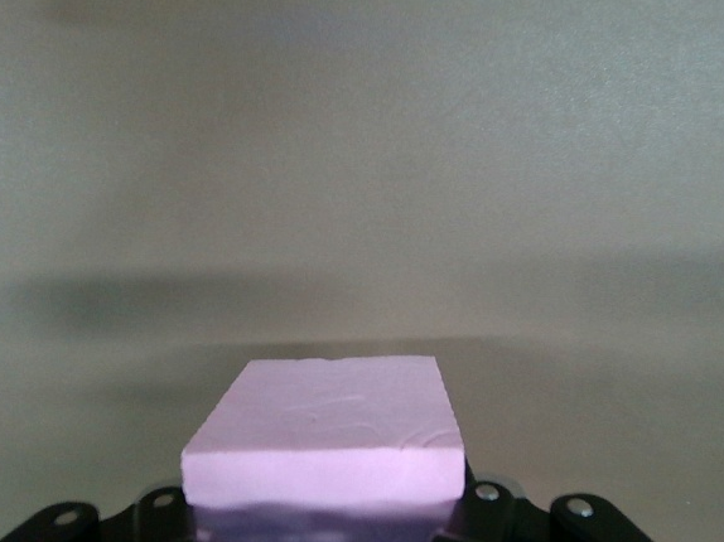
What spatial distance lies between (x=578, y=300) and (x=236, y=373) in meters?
0.171

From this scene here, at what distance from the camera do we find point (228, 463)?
4.15 inches

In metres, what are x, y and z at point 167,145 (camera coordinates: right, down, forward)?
(-0.091, -0.059, 0.229)

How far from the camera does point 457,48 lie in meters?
0.214

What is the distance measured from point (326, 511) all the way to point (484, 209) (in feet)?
0.518

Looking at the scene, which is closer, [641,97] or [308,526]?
[308,526]

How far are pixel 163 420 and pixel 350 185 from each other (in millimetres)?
154

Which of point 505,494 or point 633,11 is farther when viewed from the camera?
point 633,11

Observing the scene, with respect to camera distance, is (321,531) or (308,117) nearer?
(321,531)

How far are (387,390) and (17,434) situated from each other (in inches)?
9.19

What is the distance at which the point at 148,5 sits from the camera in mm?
219

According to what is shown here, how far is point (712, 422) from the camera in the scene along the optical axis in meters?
0.237

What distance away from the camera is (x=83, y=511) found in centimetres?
10.7

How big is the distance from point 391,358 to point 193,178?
0.133 metres

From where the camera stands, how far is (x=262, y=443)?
0.355 feet

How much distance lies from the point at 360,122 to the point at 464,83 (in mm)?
50

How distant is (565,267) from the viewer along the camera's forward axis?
0.228 metres

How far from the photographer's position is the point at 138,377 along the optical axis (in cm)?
25.1

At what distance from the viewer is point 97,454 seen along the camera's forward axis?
0.854 feet

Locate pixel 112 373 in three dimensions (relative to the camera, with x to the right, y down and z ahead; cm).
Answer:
(-12.7, 5.2, 25.1)

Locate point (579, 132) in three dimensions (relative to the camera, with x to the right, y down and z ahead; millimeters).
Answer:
(99, -63, 217)
